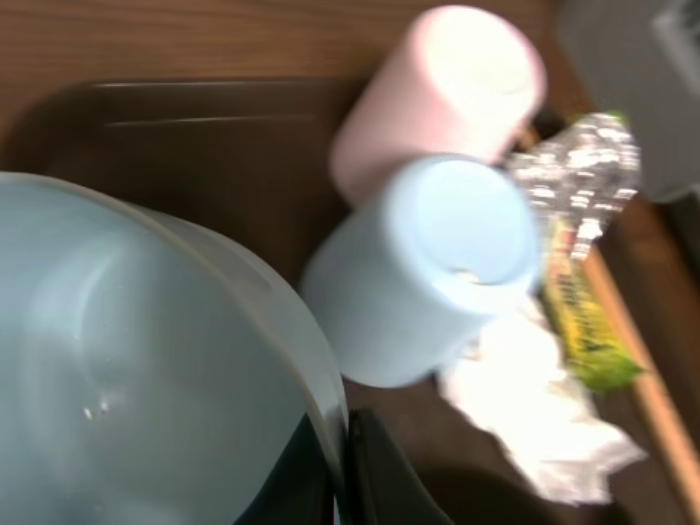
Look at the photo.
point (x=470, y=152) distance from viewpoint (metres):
0.192
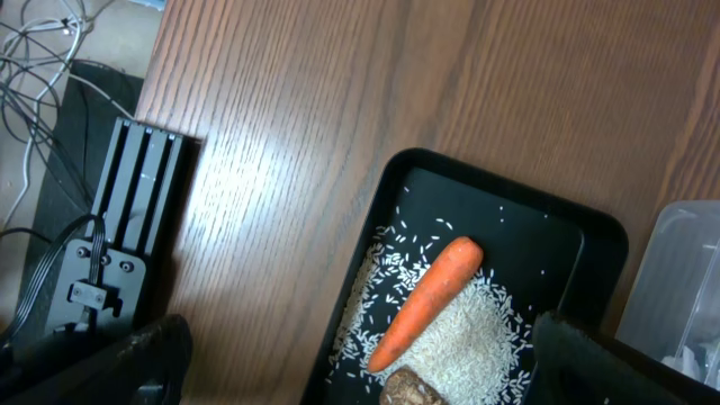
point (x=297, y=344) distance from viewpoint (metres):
0.316
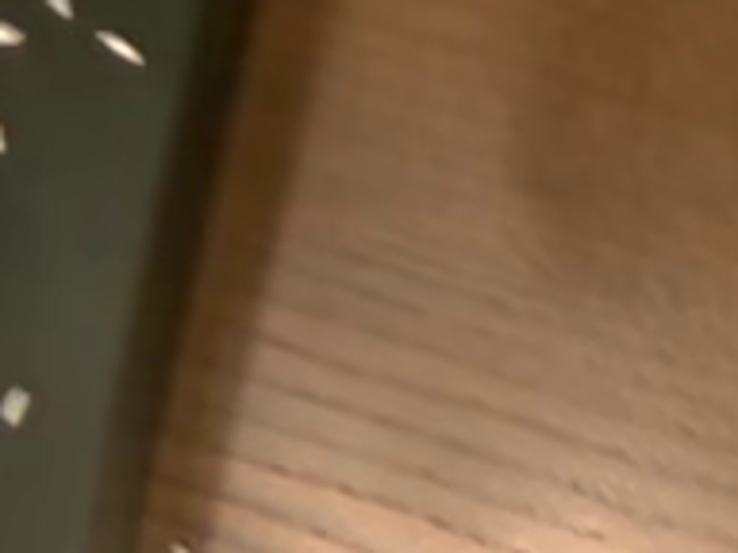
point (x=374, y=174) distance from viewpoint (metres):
0.206
